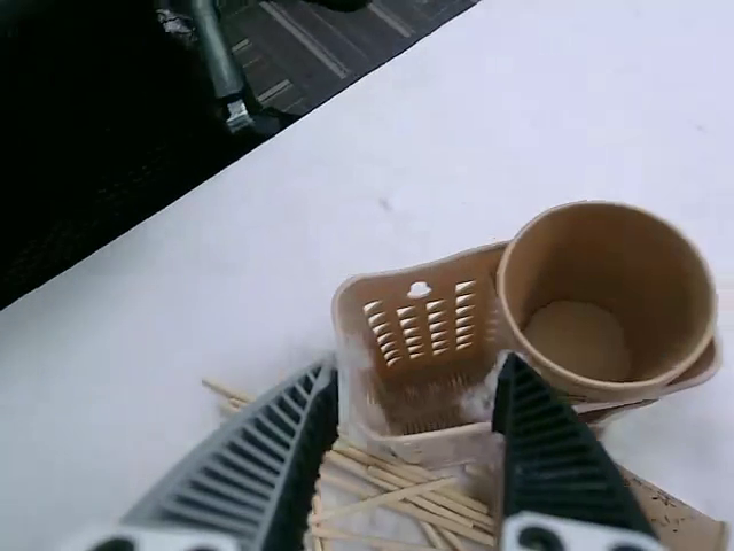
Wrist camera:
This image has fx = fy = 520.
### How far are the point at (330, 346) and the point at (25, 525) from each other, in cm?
around 23.3 centimetres

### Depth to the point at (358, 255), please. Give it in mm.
around 377 millimetres

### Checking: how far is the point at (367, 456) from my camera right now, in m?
around 0.328 metres

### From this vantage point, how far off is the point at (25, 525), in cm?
around 34.3 centimetres

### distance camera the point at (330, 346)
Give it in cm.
around 35.7 centimetres

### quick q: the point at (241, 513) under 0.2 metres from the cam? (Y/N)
Y

